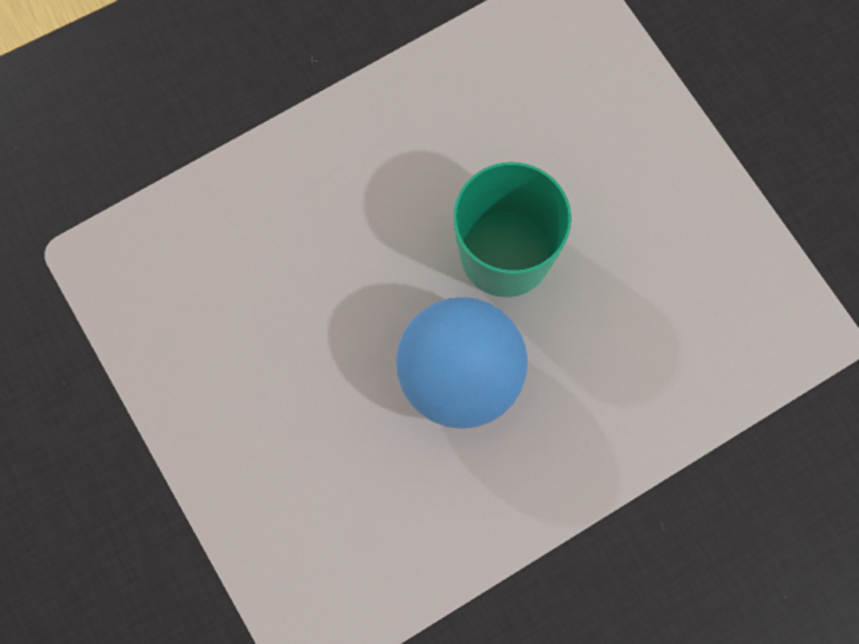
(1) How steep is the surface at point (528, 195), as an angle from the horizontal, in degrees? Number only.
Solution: 85
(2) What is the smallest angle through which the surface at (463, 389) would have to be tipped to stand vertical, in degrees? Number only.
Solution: 53
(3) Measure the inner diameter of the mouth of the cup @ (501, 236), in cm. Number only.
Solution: 6
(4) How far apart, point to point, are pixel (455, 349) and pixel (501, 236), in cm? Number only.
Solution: 11
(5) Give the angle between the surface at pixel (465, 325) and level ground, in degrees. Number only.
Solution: 21
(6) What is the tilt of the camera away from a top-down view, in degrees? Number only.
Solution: 15
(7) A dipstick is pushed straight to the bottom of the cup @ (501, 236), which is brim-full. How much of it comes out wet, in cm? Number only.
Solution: 6
